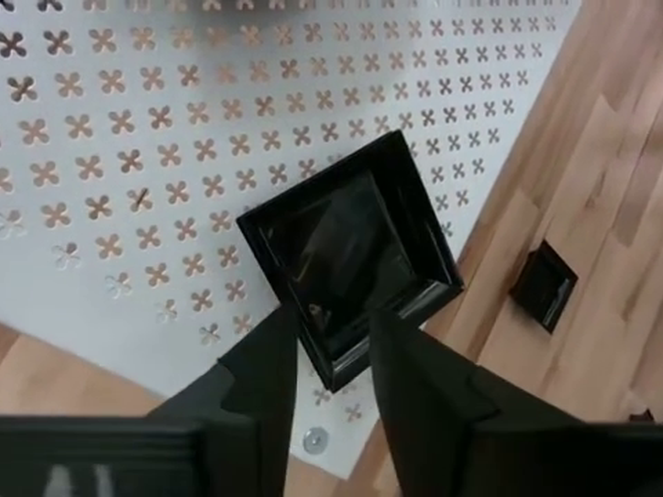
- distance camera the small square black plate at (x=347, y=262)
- approx. 152 millimetres
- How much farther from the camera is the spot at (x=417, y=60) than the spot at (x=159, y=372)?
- approx. 44 millimetres
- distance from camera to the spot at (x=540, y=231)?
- approx. 427 millimetres
